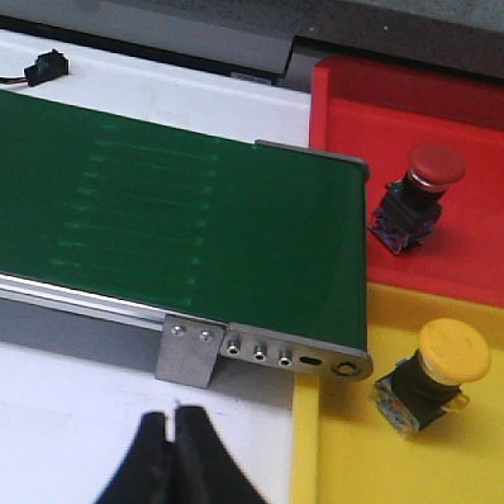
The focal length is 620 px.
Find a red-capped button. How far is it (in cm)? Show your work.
Location: (434, 162)
Edge pixels: (410, 164), (464, 164)
Span in pixels = 464 - 410 = 54 px
True span ≈ 3.5 cm
Distance = focal length · true span / span in pixels = 620 · 3.5 / 54 = 40.2 cm
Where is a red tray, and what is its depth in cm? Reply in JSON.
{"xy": [503, 245], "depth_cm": 48.2}
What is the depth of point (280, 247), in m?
0.369
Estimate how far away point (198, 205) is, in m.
0.382
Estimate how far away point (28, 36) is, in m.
0.582
